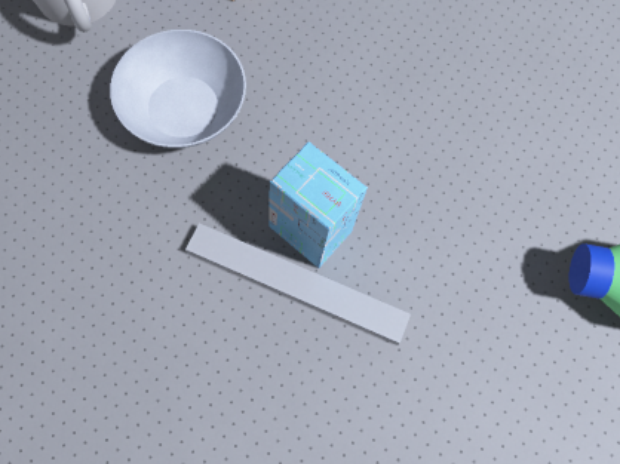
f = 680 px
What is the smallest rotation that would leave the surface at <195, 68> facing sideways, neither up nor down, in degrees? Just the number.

45

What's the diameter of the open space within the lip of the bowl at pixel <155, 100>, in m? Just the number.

0.084

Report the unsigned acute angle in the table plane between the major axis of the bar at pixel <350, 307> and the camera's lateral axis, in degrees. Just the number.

23

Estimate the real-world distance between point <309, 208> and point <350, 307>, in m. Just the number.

0.081

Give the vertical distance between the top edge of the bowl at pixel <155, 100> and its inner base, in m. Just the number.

0.027

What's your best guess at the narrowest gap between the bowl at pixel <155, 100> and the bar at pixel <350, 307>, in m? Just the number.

0.048

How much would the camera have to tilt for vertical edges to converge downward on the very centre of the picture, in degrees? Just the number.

19

